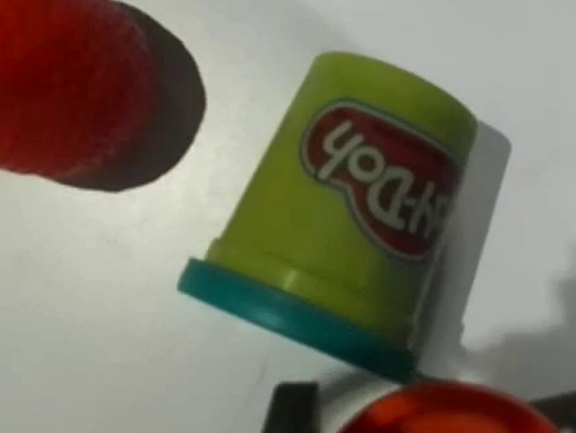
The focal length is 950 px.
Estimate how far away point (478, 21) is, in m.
0.214
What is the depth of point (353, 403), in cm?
22.1
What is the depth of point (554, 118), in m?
0.215
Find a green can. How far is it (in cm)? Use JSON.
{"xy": [317, 269], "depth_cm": 17.3}
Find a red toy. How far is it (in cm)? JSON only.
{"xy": [29, 62], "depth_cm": 17.4}
